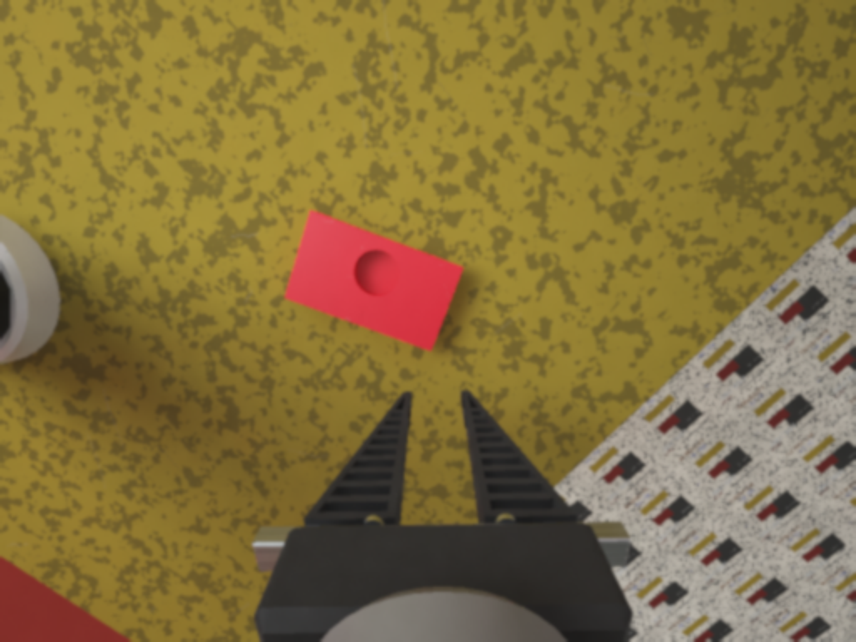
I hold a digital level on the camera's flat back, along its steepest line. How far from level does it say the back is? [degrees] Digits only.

12

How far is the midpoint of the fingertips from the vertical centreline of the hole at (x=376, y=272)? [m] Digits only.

0.064

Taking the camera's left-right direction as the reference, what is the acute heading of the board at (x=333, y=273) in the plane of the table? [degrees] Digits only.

20

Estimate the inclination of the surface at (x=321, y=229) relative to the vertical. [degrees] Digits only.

90

